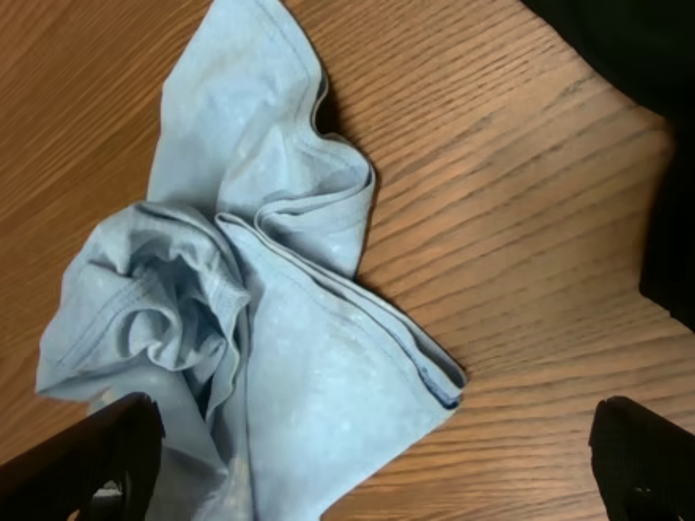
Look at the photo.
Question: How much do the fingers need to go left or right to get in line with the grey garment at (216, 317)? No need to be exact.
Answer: 90 mm left.

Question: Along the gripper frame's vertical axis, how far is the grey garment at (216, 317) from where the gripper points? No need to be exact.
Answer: 90 mm down.

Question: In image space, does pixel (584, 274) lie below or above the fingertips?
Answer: Above.

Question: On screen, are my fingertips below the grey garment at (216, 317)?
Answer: Yes.

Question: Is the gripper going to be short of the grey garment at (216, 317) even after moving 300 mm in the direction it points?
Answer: no

